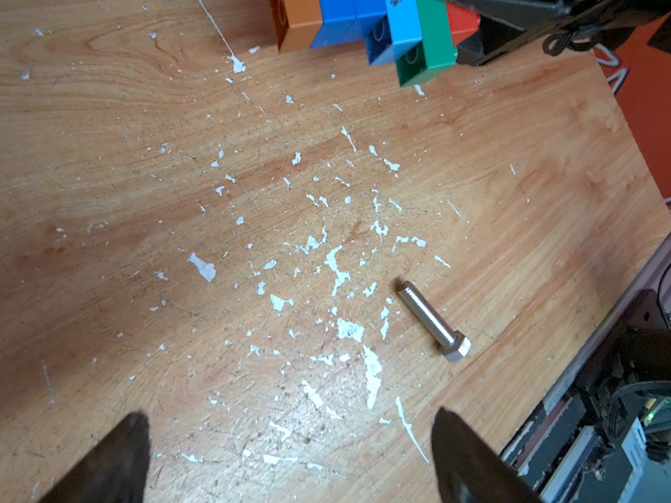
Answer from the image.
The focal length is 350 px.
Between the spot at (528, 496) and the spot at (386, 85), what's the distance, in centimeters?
Best guess: 30 cm.
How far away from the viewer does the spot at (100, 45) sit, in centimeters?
It's 19 cm away.
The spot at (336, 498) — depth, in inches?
Close to 9 in.
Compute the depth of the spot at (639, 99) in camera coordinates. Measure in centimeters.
Looks like 58 cm.
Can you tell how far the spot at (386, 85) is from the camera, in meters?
About 0.31 m.
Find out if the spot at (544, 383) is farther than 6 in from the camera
yep
